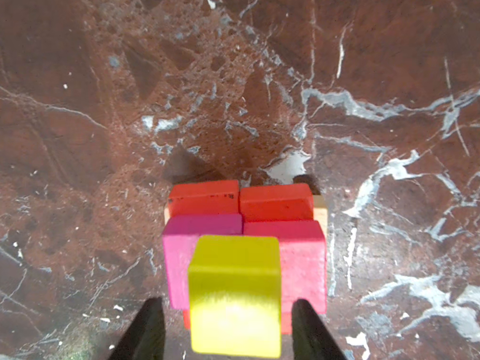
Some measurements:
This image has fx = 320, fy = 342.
Prompt: Gripper needs to face the yellow cube. What's the shift across and up/down?
Response: Go 2 mm right and 3 mm up.

